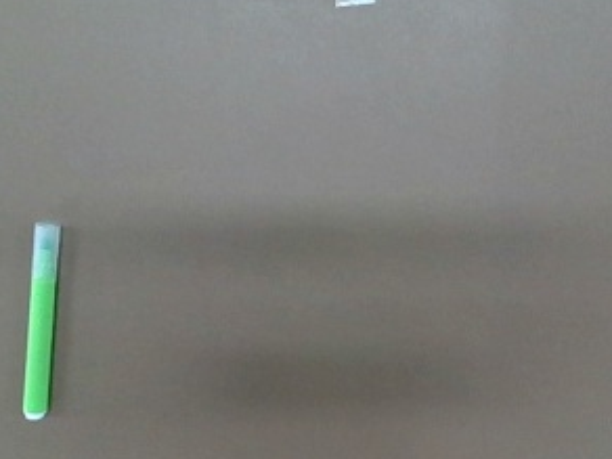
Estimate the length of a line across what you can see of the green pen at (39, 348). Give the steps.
Real size ≈ 13.3 cm
Opposite edges: (35, 420), (47, 223)
Apparent size = √((47 − 35)² + (420 − 223)²) = 197 px
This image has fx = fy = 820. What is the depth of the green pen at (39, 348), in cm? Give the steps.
Distance from the camera = focal length × real size ÷ apparent size = 820 × 13.3 ÷ 197 = 55.4 cm
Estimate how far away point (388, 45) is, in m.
0.487
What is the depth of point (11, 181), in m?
0.508
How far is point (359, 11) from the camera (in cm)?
48.2
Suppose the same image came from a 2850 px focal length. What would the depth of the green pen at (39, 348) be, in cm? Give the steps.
Distance from the camera = focal length × real size ÷ apparent size = 2850 × 13.3 ÷ 197 = 192.4 cm
